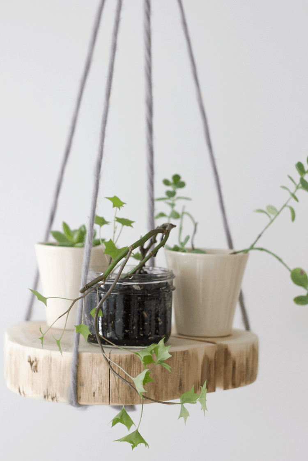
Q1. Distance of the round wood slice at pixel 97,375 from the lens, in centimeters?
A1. 63.3 centimeters.

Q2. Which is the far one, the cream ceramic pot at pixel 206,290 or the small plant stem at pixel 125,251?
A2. The cream ceramic pot.

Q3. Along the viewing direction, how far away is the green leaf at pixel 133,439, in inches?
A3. 23.2 inches.

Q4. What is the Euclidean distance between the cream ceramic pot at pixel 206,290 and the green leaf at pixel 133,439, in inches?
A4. 8.3 inches.

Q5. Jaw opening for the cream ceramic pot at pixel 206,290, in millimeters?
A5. 98 millimeters.

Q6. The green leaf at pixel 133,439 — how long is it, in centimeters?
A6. 3.1 centimeters.

